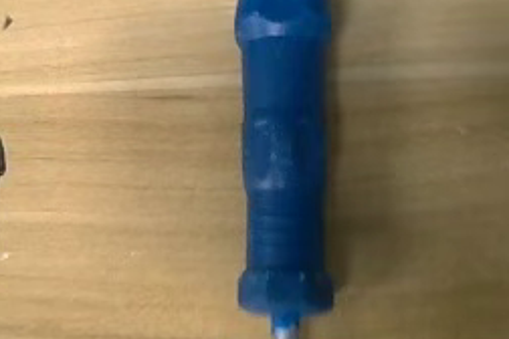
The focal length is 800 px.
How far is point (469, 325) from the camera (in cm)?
15.5
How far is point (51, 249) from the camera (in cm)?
17.4
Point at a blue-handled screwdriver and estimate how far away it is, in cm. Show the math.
Position in the image: (285, 25)
Endpoints: (246, 221), (321, 220)
Span in pixels = √((321 - 246)² + (221 - 220)²) = 75 px
True span ≈ 1.5 cm
Depth = focal length × true span / span in pixels = 800 × 1.5 / 75 = 16.0 cm
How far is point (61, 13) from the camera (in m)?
0.193
